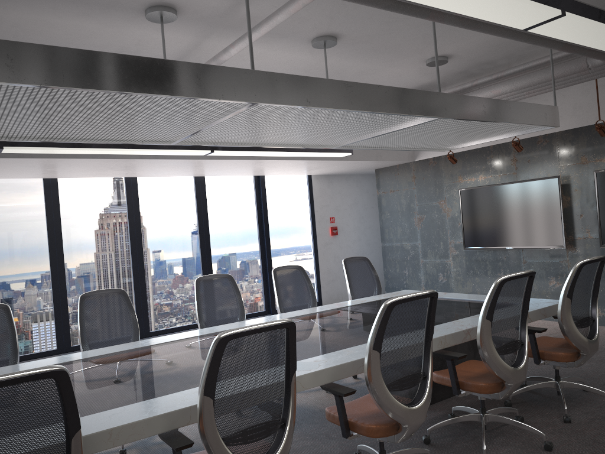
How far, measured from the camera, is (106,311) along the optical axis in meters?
4.42

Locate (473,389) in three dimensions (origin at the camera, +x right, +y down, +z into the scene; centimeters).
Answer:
(110, 105, 337)

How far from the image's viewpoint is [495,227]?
7643 mm

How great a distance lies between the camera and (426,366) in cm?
296

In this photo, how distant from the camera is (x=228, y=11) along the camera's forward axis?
425 centimetres

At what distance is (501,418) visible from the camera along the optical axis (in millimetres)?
3523

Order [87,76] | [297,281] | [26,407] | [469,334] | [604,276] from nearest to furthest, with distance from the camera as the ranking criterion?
[26,407] < [87,76] < [469,334] < [297,281] < [604,276]

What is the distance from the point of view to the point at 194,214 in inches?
345

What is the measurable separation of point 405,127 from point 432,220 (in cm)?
476

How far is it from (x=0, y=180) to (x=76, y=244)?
1.31 meters

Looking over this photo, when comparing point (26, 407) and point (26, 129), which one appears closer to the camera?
point (26, 407)

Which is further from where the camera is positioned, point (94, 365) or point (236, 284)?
point (236, 284)

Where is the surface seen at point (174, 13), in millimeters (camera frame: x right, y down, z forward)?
(-1005, -1673, 4116)

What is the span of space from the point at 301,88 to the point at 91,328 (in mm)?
2642

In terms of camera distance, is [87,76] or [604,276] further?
[604,276]

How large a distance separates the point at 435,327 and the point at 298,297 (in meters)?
1.94

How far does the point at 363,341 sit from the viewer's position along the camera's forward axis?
3.56 metres

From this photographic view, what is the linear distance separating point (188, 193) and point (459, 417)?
6.20 meters

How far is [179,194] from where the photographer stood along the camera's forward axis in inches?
339

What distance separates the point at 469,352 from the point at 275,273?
2.03 m

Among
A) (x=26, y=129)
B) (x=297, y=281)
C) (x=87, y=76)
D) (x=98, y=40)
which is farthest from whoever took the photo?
(x=297, y=281)

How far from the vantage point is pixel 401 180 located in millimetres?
9291

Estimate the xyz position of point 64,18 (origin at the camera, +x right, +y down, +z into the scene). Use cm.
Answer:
(-188, -164, 413)
